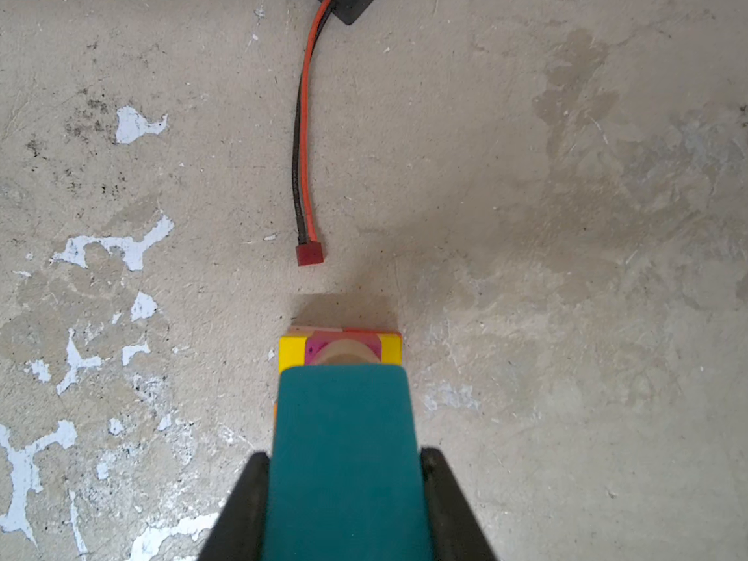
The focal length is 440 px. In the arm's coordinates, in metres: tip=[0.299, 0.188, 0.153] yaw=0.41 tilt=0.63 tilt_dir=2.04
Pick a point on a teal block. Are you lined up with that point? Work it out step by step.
Teal block: at (343, 510)
Spot straight below the gripper: (333, 480)
Gap right in the picture: about 0.003 m
Gap up in the picture: about 0.002 m
Picture right, in the arm's axes = (cos(yaw), sin(yaw)) = (cos(0.41), sin(0.41)) = (0.917, 0.399)
Picture up, in the arm's axes = (-sin(yaw), cos(yaw)) = (-0.399, 0.917)
Move = gap right * picture right + gap up * picture up = 0.003 * (0.917, 0.399) + 0.002 * (-0.399, 0.917) = (0.002, 0.003) m
Target = tip + move = (0.299, 0.188) + (0.002, 0.003) = (0.301, 0.191) m
Length of the move = sqrt(0.002^2 + 0.003^2) = 0.004 m
Lined up (within 0.02 m)? 0.004 < 0.02, so yes
